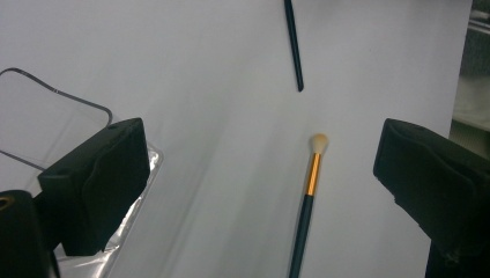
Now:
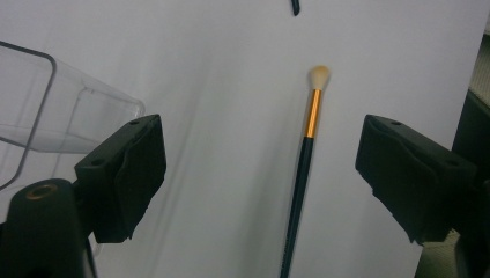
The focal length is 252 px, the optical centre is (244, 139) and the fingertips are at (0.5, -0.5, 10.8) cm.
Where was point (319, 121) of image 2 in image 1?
[319, 180]
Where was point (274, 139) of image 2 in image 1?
[277, 195]
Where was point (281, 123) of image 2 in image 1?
[284, 181]
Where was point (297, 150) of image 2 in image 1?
[298, 207]
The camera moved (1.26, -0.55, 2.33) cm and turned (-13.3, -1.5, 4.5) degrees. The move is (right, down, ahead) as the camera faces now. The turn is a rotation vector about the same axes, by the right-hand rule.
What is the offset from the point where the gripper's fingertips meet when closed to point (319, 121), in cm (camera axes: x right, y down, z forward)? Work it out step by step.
Match in image 1: (319, 180)
Lens distortion: small
Without the rotation = (319, 180) rotated by (13.3, 1.5, -4.5) degrees = (326, 115)
Disparity in x = 326 - 319 = 7 px, too small to triangulate
Estimated depth ≈ 18.6 cm
Right of the camera = (x - centre x) · depth / focal length = (319 - 244) · 18.6 / 252 = 5.5 cm
Down from the camera = (y - centre y) · depth / focal length = (121 - 139) · 18.6 / 252 = -1.3 cm
From the fingertips = (right, down, depth) - fingertips = (5.5, -1.3, 18.6) - (0.5, -0.5, 10.8) = (5.0, -0.8, 7.8) cm
Between the fingers? no
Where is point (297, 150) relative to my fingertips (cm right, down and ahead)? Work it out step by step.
Match in image 1: (298, 207)
Lens distortion: small
Without the rotation = (298, 207) rotated by (13.3, 1.5, -4.5) degrees = (306, 143)
Disparity in x = 306 - 297 = 9 px, too small to triangulate
Estimated depth ≈ 18.6 cm
Right of the camera = (x - centre x) · depth / focal length = (297 - 244) · 18.6 / 252 = 3.9 cm
Down from the camera = (y - centre y) · depth / focal length = (150 - 139) · 18.6 / 252 = 0.8 cm
From the fingertips = (right, down, depth) - fingertips = (3.9, 0.8, 18.6) - (0.5, -0.5, 10.8) = (3.4, 1.3, 7.8) cm
Between the fingers? no
